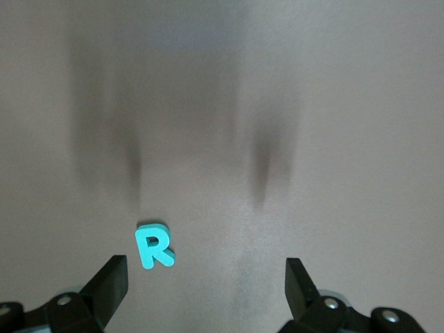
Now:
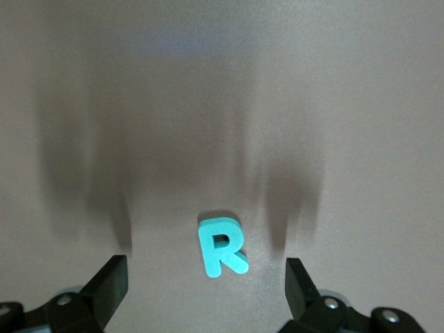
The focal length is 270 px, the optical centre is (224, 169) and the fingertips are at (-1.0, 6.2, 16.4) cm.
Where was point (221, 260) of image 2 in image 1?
[153, 256]
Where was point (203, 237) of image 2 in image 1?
[139, 238]
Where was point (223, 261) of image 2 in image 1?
[154, 256]
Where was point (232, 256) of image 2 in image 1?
[161, 253]
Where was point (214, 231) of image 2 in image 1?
[147, 234]
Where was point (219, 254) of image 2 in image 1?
[151, 251]
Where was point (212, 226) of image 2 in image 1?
[146, 230]
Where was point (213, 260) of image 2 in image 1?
[147, 256]
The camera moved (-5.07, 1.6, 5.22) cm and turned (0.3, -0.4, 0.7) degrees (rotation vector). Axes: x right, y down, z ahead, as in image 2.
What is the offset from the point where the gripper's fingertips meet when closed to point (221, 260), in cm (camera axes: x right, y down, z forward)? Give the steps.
In image 1: (153, 256)
Lens distortion: small
With the camera's turn undone = (153, 256) rotated by (-0.3, 0.4, -0.7) degrees = (156, 258)
Parallax in x = 156 - 221 = -65 px
Pixels from centre = 156 - 224 = -68 px
Depth = (focal length × move right - pixels from centre × move ahead) / parallax = (270 × (-5.07) - (-68) × 5.22) / (-65) = (-1368.9 - (-354.96)) / (-65) = -1013.94 / (-65) = 15.6 cm
Right of the camera = (x - centre x) × depth / focal length = (221 - 224) × 15.6 / 270 = -0.2 cm
Down from the camera = (y - centre y) × depth / focal length = (260 - 169) × 15.6 / 270 = 5.3 cm
From the fingertips = (right, down, depth) - fingertips = (-0.2, 5.3, 15.6) - (-1.0, 6.2, 16.4) = (0.8, -0.9, -0.8) cm
Would the fingertips close on that exact spot? yes
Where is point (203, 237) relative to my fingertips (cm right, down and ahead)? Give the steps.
In image 1: (139, 238)
Lens distortion: small
With the camera's turn undone = (139, 238) rotated by (-0.3, 0.4, -0.7) degrees = (142, 240)
Parallax in x = 142 - 203 = -61 px
Pixels from centre = 142 - 224 = -82 px
Depth = (focal length × move right - pixels from centre × move ahead) / parallax = (270 × (-5.07) - (-82) × 5.22) / (-61) = (-1368.9 - (-428.04)) / (-61) = -940.86 / (-61) = 15.4 cm
Right of the camera = (x - centre x) × depth / focal length = (203 - 224) × 15.4 / 270 = -1.2 cm
Down from the camera = (y - centre y) × depth / focal length = (237 - 169) × 15.4 / 270 = 3.9 cm
From the fingertips = (right, down, depth) - fingertips = (-1.2, 3.9, 15.4) - (-1.0, 6.2, 16.4) = (-0.2, -2.3, -1.0) cm
Would the fingertips close on that exact spot? no
